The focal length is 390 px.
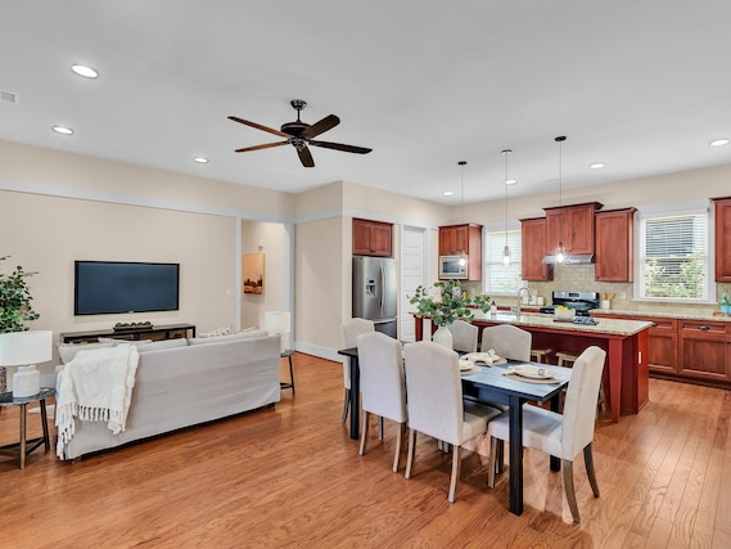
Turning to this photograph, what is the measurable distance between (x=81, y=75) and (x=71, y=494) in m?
3.00

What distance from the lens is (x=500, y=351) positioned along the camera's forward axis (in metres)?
3.45

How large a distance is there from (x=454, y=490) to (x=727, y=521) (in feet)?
4.99

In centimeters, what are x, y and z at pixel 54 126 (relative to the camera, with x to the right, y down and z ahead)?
(-320, -152, 412)

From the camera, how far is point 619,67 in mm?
2770

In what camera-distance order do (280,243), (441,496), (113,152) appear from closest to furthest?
(441,496) → (113,152) → (280,243)

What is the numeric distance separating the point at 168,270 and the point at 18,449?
3.01 m

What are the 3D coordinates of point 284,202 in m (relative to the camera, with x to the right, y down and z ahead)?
(-1.44, -1.28, 7.01)

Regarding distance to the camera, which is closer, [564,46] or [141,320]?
[564,46]

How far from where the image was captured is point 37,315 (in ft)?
15.1

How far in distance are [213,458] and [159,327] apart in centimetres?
303

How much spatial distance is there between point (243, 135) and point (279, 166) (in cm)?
112

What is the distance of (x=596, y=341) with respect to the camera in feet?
13.2

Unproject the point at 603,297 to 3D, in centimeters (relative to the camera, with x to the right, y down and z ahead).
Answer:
(374, 36, 602)

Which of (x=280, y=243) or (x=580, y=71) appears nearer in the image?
(x=580, y=71)

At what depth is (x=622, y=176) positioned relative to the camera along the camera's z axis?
18.7 ft

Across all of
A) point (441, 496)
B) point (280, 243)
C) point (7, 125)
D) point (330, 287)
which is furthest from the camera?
point (280, 243)

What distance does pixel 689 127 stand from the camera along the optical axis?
3.83 meters

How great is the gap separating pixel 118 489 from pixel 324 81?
3231 mm

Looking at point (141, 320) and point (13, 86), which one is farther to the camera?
point (141, 320)

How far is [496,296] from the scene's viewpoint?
7.57 metres

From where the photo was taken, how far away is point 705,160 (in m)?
4.84

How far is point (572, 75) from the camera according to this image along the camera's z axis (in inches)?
114
